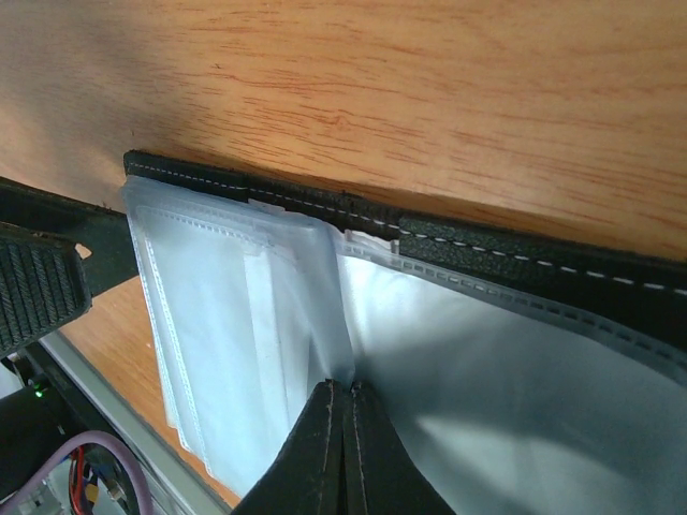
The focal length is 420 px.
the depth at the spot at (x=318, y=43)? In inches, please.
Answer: ~2.8 in
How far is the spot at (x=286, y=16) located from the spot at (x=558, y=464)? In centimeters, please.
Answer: ~8.6 cm
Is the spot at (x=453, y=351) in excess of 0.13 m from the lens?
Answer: no
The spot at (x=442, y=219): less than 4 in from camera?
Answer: yes
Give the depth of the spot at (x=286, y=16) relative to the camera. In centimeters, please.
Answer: ~7.4 cm
